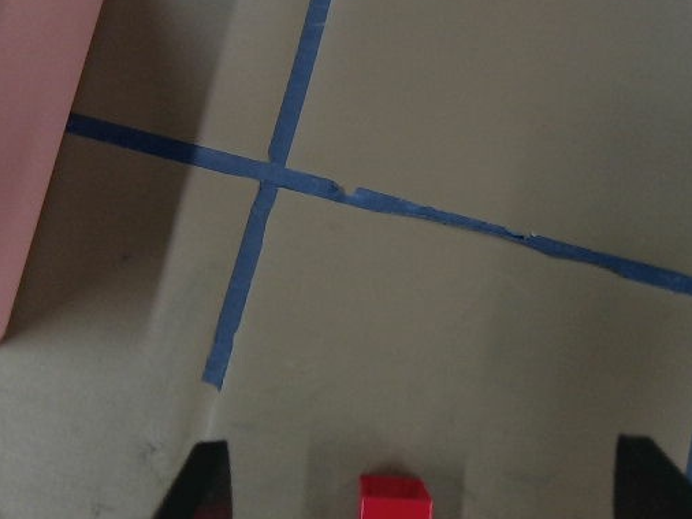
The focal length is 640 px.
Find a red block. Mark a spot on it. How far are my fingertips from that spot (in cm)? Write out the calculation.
Where the fingertips would meet: at (418, 452), depth ~ 16.0 cm
Red block: at (394, 503), depth ~ 26.9 cm
Forward = object depth - fingertip depth = 26.9 - 16.0 = 10.9 cm
Right of the fingertips ~ -0.2 cm
Down from the fingertips ~ 6.0 cm
Straight-line distance = sqrt(forward**2 + right**2 + down**2) = sqrt(10.9**2 + (-0.2)**2 + 6.0**2) = 12.4 cm
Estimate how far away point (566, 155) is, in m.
0.321
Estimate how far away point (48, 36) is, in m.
0.258
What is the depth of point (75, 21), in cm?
28.2
